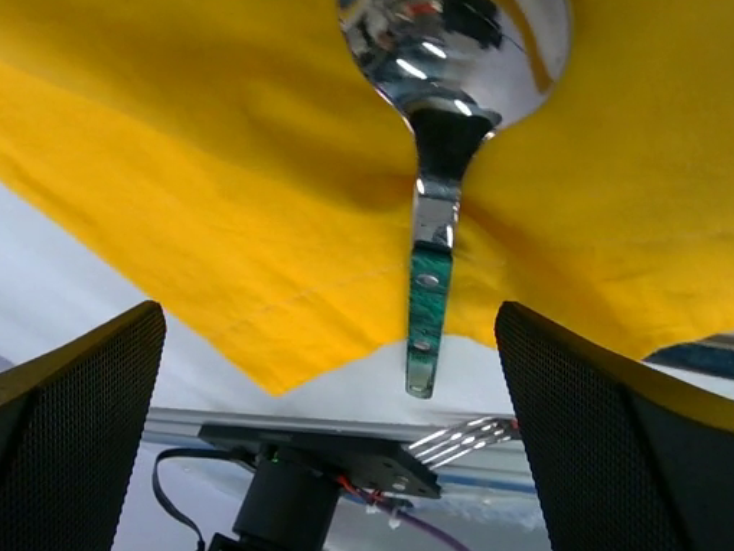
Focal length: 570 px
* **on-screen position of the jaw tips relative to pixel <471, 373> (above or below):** above
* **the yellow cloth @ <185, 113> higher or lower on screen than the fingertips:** higher
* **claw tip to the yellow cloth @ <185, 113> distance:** 2.6 in
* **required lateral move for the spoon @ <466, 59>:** right
